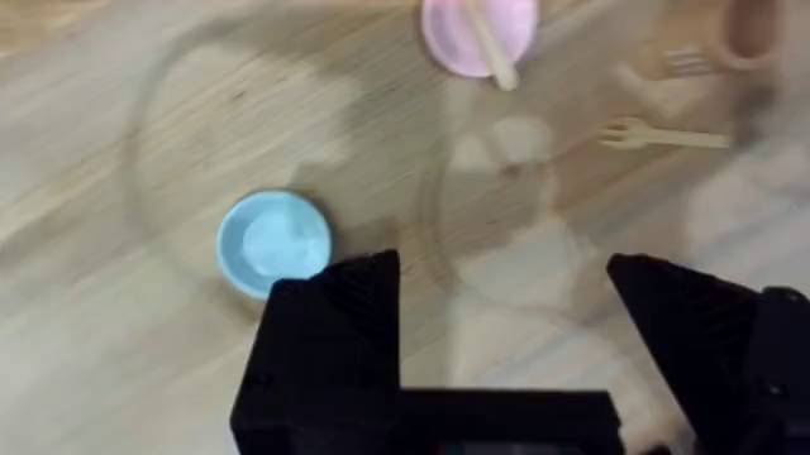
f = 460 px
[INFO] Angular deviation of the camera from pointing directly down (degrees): 17
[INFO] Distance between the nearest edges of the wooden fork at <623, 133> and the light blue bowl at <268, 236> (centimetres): 22
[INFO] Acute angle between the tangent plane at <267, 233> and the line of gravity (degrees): 89
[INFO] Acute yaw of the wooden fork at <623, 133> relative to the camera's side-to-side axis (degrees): 0
